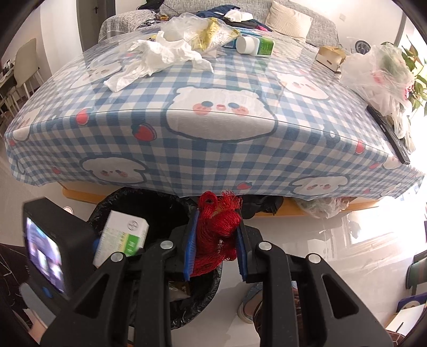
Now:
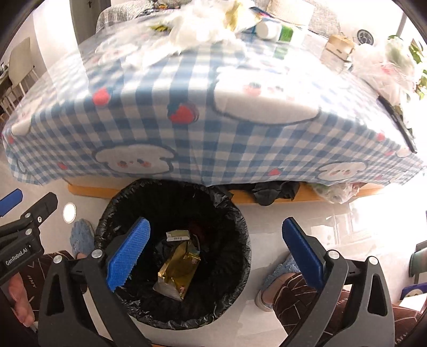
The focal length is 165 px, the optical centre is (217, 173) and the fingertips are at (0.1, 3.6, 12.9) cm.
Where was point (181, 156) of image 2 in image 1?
[151, 169]
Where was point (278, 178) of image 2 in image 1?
[250, 192]
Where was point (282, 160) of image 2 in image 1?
[247, 174]
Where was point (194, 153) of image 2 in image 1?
[161, 166]
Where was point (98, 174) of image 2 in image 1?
[86, 181]
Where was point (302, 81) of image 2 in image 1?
[268, 95]
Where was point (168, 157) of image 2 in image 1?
[140, 169]
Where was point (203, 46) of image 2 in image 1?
[175, 66]
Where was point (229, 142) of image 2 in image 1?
[189, 157]
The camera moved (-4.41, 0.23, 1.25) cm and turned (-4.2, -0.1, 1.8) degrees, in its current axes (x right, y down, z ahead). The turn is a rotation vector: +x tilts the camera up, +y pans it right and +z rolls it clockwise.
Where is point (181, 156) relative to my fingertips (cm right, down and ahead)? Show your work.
In image 1: (151, 169)
Lens distortion: too large to triangulate
Estimated depth ~ 18.9 cm
Right of the camera = (x - centre x) * depth / focal length = (181 - 217) * 18.9 / 165 = -4.1 cm
Down from the camera = (y - centre y) * depth / focal length = (156 - 173) * 18.9 / 165 = -1.9 cm
Offset = (right, down, depth) - fingertips = (-4.1, -1.9, 18.9) - (0.1, 3.6, 12.9) = (-4.2, -5.5, 6.0) cm
Between the fingers? no
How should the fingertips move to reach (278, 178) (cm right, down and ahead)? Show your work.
In image 1: (250, 192)
Lens distortion: too large to triangulate
Estimated depth ~ 25.5 cm
Right of the camera ~ 9.9 cm
Down from the camera ~ 0.8 cm
Offset = (right, down, depth) - fingertips = (9.9, 0.8, 25.5) - (0.1, 3.6, 12.9) = (9.8, -2.8, 12.6) cm
Between the fingers? no
